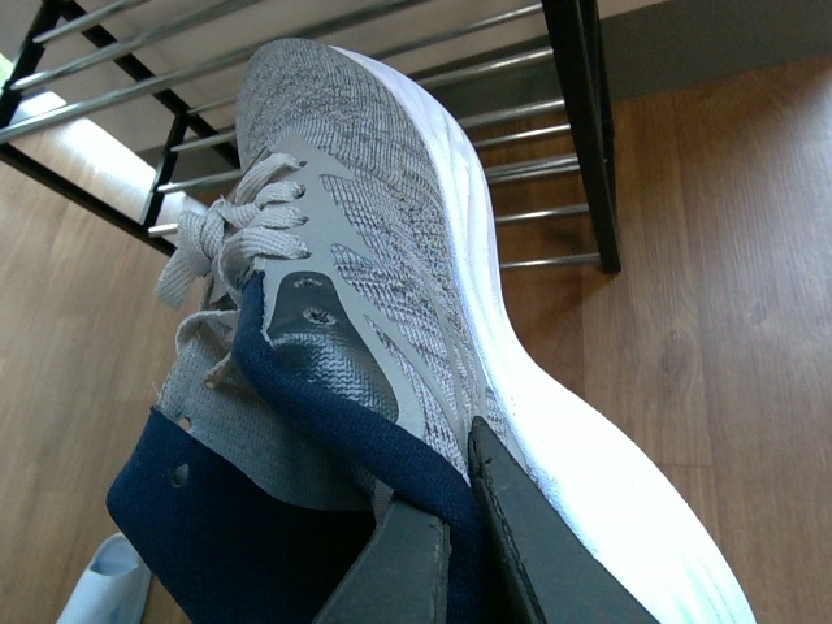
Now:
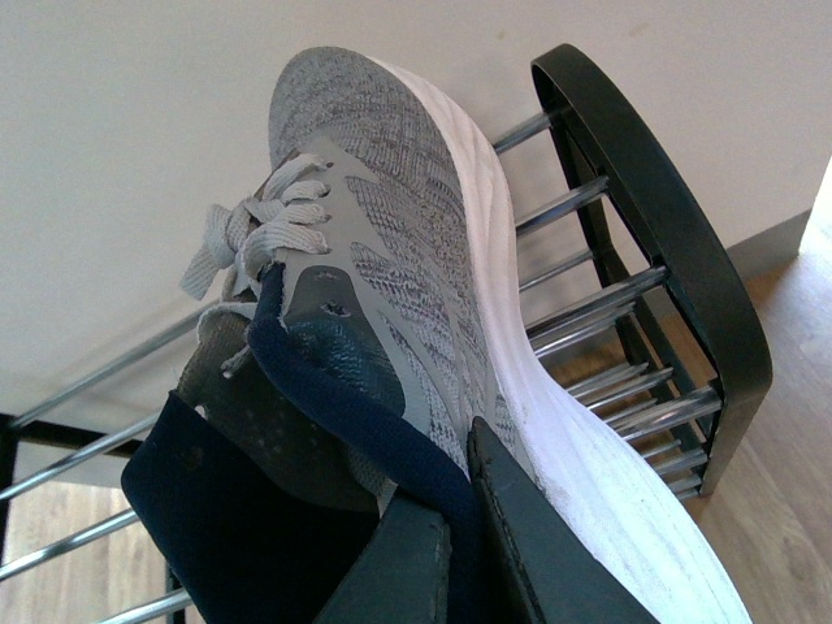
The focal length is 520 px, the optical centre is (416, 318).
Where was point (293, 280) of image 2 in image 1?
moved
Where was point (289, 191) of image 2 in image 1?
moved
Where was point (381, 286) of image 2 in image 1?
moved
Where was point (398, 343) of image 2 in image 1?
moved
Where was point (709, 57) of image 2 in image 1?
out of view
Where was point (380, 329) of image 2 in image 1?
moved
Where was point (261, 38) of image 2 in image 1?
out of view
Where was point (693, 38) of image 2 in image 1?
out of view
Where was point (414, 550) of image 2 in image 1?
on the gripper
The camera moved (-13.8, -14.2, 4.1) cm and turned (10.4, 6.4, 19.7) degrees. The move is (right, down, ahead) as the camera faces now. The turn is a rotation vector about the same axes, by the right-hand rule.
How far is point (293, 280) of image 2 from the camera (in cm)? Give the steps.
Same point in image 1: it moved, so can't triangulate
Depth by eye ≈ 9.7 cm
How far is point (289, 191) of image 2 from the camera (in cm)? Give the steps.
Same point in image 1: it moved, so can't triangulate
Depth by eye ≈ 12.6 cm
